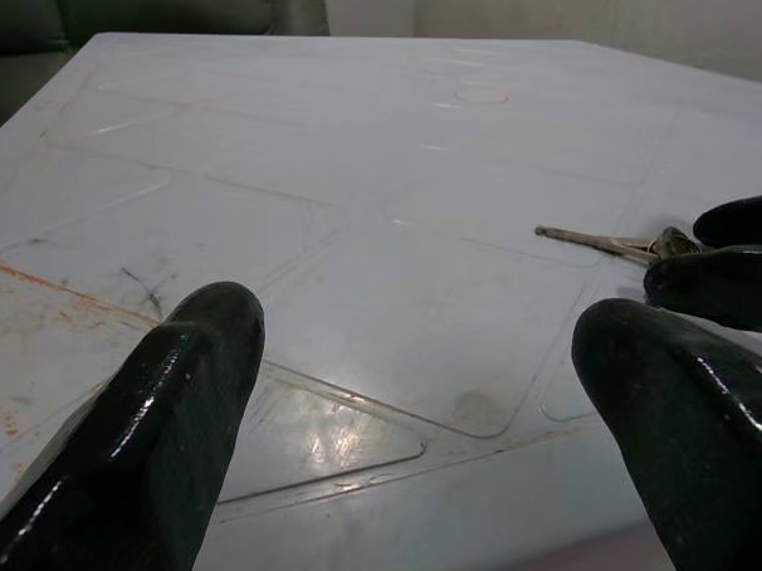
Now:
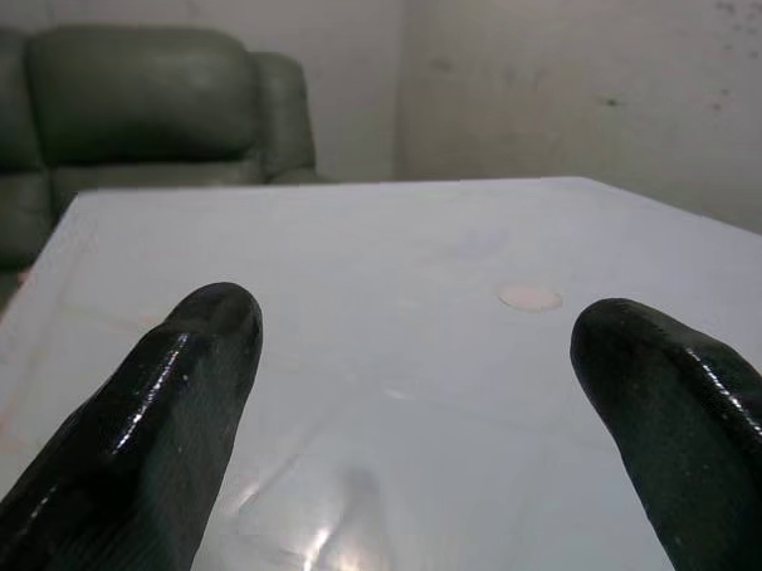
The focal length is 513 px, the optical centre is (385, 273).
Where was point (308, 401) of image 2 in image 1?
[271, 132]
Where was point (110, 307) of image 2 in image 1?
[119, 89]
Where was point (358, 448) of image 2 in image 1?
[303, 151]
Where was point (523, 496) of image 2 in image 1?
[423, 173]
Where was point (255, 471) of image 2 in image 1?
[221, 155]
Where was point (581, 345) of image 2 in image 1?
on the gripper
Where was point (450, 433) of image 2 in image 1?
[379, 149]
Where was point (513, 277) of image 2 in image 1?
[475, 87]
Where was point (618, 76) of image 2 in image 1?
out of view
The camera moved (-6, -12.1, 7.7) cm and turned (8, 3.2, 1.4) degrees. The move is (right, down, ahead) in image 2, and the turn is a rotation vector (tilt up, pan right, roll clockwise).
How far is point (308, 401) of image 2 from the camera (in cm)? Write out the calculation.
Same point in image 1: (271, 132)
Lens distortion: small
Corrected for the turn = (271, 132) rotated by (-8, -3.2, -1.4) degrees = (242, 208)
Parallax in y = 208 − 401 = -193 px
Pixels from centre = 208 − 273 = -65 px
Depth = (focal length × move down − pixels from centre × move ahead) ÷ parallax = (513 × (-12.1) − (-65) × 7.7) ÷ (-193) = (-6207.3 − (-500.5)) ÷ (-193) = -5706.8 ÷ (-193) = 29.6 cm
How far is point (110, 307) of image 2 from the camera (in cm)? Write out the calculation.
Same point in image 1: (119, 89)
Lens distortion: small
Corrected for the turn = (119, 89) rotated by (-8, -3.2, -1.4) degrees = (89, 169)
Parallax in y = 169 − 307 = -138 px
Pixels from centre = 169 − 273 = -104 px
Depth = (focal length × move down − pixels from centre × move ahead) ÷ parallax = (513 × (-12.1) − (-104) × 7.7) ÷ (-138) = (-6207.3 − (-800.8)) ÷ (-138) = -5406.5 ÷ (-138) = 39.2 cm
